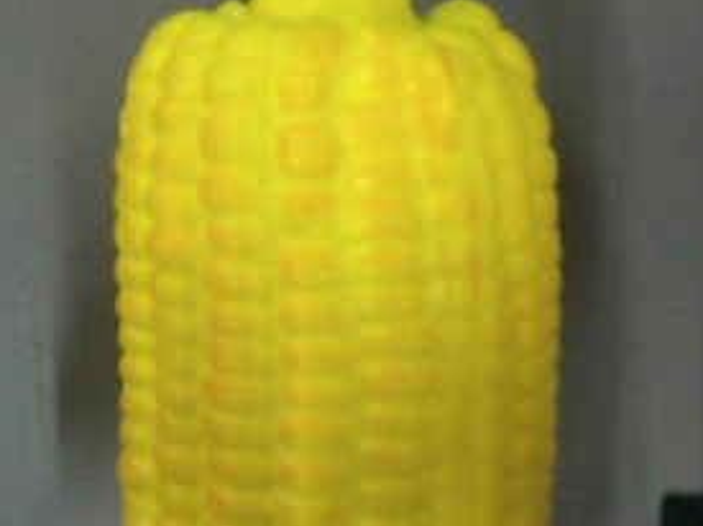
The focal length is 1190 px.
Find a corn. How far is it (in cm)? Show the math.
Location: (341, 243)
Edge pixels: (118, 317), (558, 317)
Apparent size = 558 - 118 = 440 px
Actual size ≈ 4.9 cm
Distance = focal length × actual size / apparent size = 1190 × 4.9 / 440 = 13.3 cm
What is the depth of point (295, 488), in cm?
12.4
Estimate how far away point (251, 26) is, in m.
0.130
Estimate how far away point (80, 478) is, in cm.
16.9
